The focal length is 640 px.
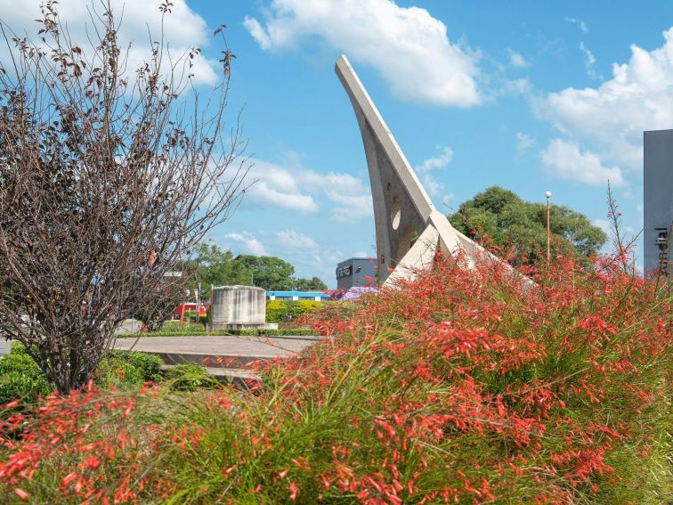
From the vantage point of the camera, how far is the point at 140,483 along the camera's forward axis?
230 centimetres

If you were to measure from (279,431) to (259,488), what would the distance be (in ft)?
0.99

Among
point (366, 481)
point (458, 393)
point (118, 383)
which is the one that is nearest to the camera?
point (366, 481)

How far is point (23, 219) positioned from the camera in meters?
5.04

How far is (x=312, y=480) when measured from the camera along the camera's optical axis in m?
2.43

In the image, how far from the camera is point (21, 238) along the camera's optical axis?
5141mm

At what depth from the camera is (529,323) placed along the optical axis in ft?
14.3

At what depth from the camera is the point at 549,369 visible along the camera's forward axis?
13.5 ft

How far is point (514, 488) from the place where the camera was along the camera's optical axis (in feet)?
9.61

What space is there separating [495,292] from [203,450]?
121 inches

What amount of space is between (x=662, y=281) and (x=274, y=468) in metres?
5.12

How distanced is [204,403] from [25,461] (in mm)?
731

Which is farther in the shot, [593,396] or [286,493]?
[593,396]

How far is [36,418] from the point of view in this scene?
274cm

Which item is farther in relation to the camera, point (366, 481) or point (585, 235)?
point (585, 235)

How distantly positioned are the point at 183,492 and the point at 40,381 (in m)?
5.95

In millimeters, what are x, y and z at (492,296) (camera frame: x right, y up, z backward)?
(1176, -328, -4809)

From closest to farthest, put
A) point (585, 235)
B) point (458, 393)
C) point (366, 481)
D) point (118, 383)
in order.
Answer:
point (366, 481) → point (458, 393) → point (118, 383) → point (585, 235)

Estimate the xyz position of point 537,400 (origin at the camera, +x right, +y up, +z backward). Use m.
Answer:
(1.24, -0.91, -3.95)

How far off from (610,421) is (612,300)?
41.0 inches

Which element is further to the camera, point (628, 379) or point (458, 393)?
point (628, 379)

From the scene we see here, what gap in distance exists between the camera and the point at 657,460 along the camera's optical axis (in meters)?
4.47

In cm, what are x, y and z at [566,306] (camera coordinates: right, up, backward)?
(160, -38, -445)
